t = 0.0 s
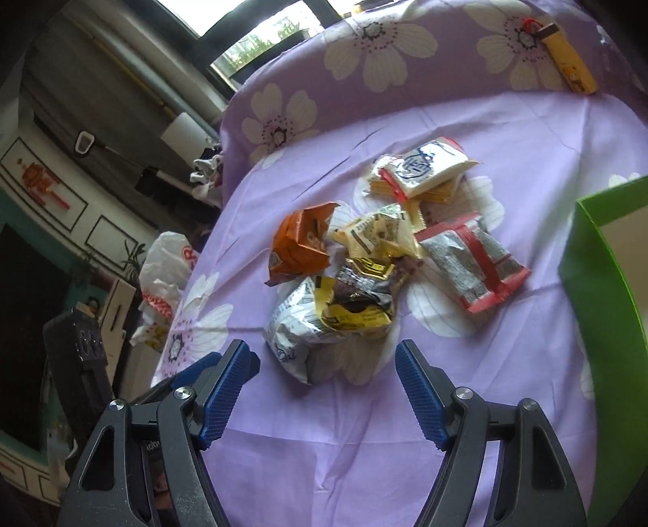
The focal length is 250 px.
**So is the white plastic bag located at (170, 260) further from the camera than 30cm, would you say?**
yes

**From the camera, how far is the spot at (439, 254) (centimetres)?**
Looks like 16.8cm.

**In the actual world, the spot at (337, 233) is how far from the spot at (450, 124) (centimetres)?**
approx 21.8cm

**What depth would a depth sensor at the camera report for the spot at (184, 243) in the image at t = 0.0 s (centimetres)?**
Approximately 66.8cm.

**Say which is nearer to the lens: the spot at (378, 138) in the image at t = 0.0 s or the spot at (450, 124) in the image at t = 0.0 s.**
The spot at (450, 124) in the image at t = 0.0 s is the nearer one.

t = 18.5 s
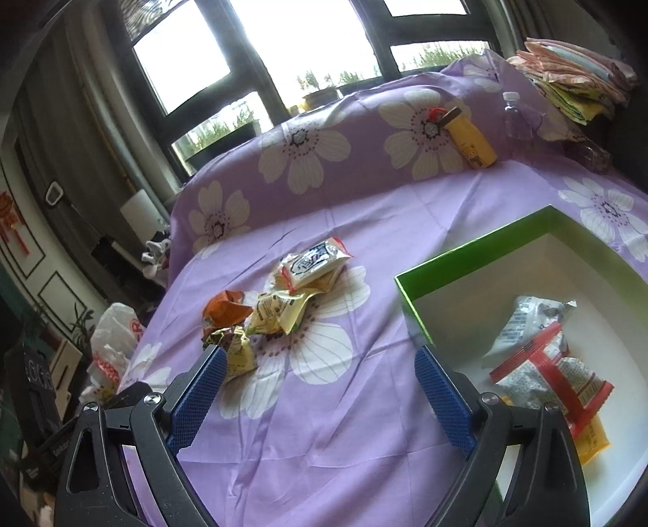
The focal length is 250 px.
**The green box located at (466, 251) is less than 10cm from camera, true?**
no

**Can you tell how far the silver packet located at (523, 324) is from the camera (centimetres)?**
Looks like 14.2cm.

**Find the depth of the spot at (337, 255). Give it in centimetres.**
I'd estimate 32.0cm.

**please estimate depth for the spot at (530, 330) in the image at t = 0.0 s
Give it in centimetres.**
It's about 12.4cm away.

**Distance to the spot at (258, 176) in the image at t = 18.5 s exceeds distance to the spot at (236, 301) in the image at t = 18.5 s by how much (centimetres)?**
I'd say 20.0cm.

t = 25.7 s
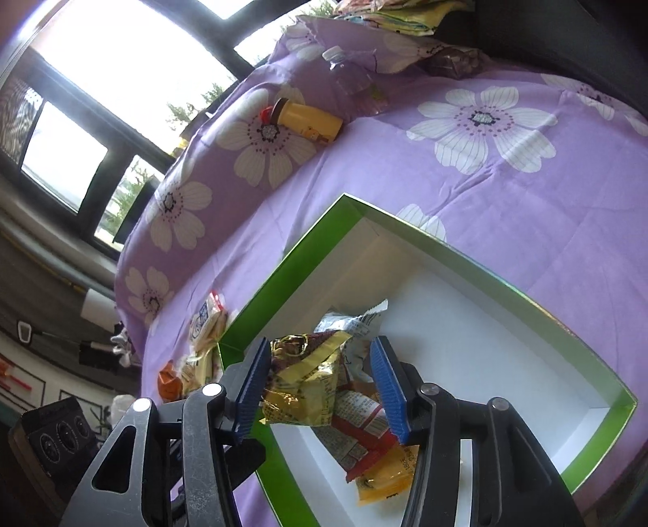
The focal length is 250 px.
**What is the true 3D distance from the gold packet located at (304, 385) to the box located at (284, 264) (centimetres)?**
roughly 12.6cm

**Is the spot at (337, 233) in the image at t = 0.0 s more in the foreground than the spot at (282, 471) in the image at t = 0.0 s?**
no

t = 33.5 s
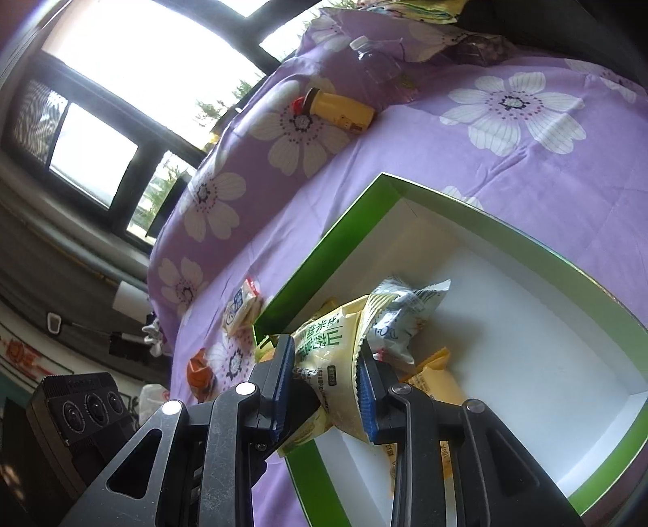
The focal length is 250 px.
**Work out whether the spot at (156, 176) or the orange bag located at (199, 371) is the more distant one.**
It would be the spot at (156, 176).

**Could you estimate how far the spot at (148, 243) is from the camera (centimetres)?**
That's 126.2cm.

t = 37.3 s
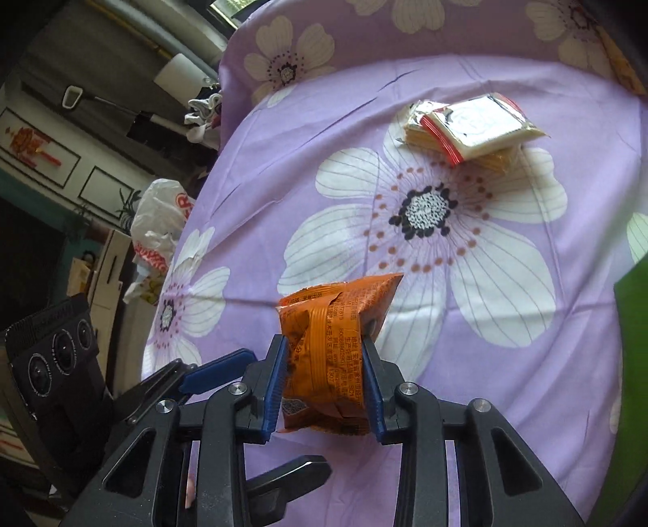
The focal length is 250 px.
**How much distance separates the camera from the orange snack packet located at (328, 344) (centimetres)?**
Around 10.6cm.

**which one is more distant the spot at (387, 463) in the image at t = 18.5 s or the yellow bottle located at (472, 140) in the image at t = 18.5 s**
the yellow bottle located at (472, 140) in the image at t = 18.5 s

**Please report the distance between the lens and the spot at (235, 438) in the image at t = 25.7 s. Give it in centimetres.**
I'd estimate 6.2cm.

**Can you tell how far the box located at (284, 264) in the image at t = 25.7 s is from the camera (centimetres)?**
I'd say 23.3cm.

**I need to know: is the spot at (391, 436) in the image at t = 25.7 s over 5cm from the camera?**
yes

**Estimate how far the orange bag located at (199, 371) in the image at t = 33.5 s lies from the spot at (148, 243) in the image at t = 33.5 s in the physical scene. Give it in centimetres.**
approx 128.5cm

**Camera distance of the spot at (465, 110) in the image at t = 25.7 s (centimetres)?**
Roughly 27.9cm.

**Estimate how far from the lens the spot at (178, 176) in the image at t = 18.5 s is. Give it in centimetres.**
That's 118.6cm.

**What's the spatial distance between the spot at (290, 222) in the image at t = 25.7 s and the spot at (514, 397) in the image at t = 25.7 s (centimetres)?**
I get 36.6cm.

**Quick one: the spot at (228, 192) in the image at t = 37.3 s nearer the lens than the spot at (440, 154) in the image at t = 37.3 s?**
no

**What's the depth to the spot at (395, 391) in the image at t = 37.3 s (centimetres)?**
About 7.9cm from the camera.

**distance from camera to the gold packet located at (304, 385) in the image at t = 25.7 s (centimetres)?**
About 13.5cm from the camera.

